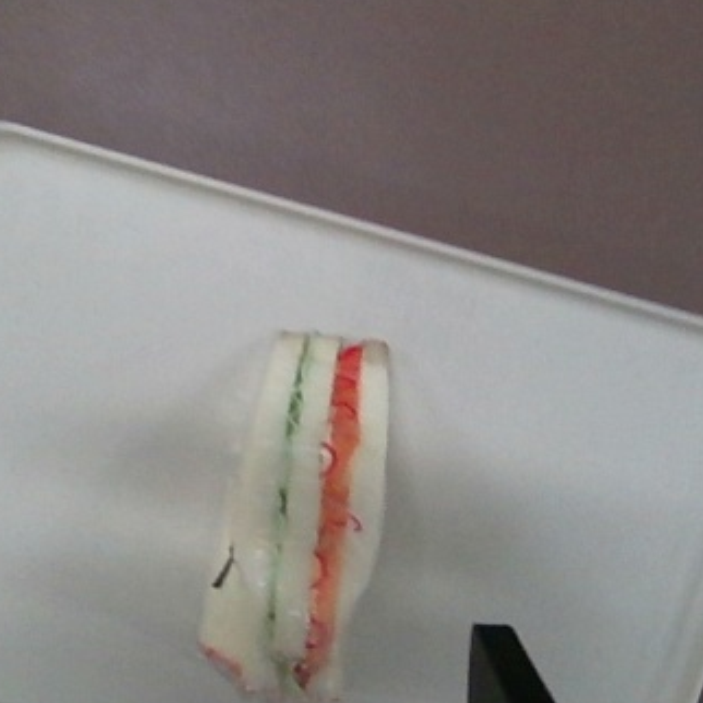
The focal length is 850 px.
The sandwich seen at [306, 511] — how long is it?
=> Approx. 14.3 centimetres.
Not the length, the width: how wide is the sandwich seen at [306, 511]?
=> Approx. 6.3 centimetres.
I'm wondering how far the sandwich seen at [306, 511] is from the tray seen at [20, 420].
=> Approx. 13.0 centimetres.
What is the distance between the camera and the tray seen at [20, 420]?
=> Approx. 35.9 centimetres.
